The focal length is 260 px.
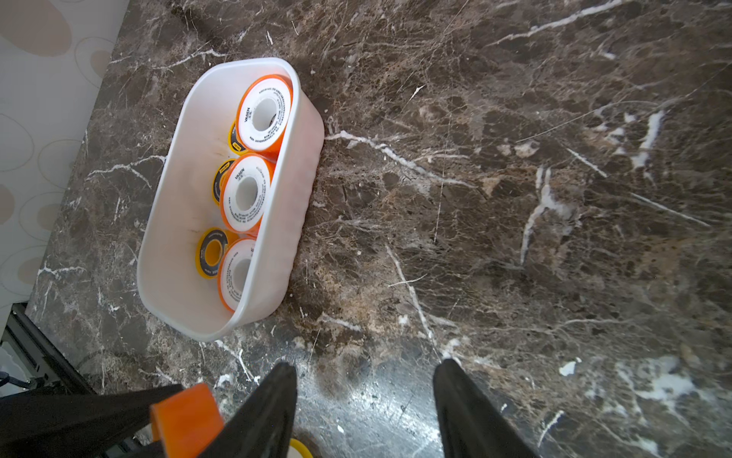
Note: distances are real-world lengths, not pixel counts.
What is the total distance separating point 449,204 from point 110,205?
561mm

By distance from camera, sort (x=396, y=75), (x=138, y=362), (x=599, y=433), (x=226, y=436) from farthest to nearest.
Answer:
1. (x=138, y=362)
2. (x=396, y=75)
3. (x=599, y=433)
4. (x=226, y=436)

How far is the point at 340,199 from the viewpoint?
0.857ft

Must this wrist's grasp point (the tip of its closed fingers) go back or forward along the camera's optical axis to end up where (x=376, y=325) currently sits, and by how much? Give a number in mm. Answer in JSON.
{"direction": "forward", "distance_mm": 129}

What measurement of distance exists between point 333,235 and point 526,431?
203 mm

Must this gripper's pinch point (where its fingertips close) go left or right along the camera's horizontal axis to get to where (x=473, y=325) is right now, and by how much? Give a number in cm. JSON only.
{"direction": "right", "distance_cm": 8.2}

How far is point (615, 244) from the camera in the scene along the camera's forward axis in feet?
0.561

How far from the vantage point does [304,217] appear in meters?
0.263

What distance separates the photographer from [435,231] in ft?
0.716

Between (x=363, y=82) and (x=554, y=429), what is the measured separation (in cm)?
31.4

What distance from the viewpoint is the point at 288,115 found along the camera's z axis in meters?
0.236

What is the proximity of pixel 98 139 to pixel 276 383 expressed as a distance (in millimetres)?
688

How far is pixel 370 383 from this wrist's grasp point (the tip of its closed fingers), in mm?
143

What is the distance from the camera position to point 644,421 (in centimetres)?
15.2

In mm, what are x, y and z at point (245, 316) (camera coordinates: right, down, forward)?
(-97, 68, 208)

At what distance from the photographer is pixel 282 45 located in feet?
1.104

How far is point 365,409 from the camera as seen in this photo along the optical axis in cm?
21.6

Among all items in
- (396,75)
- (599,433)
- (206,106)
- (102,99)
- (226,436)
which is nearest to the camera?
(226,436)

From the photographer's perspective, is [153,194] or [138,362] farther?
[153,194]

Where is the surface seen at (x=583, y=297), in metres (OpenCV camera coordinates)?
(0.147, 0.044, 0.173)

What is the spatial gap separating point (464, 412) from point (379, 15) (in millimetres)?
338

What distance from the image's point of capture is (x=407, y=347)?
8.32 inches

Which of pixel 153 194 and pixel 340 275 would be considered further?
pixel 153 194

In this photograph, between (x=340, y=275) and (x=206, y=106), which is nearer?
(x=340, y=275)

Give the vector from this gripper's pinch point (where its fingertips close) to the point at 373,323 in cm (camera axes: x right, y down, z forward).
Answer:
(0.7, 2.8, 13.1)

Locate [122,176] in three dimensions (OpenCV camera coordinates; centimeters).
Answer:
(-42.1, -8.3, 44.5)

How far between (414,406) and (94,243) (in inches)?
22.54
